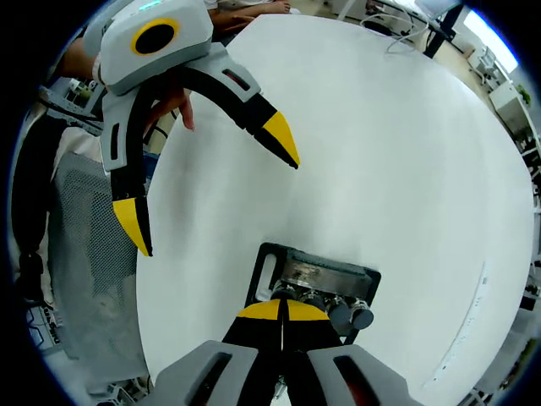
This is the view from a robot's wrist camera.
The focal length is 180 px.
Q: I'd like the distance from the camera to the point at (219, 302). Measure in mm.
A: 189 millimeters.
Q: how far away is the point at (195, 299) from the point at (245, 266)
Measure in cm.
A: 8.6 centimeters.
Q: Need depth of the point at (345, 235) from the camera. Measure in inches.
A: 7.2 inches.
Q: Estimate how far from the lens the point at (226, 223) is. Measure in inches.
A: 7.6 inches.
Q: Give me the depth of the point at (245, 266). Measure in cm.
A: 18.9 centimeters.
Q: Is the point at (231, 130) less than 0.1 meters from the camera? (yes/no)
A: No.
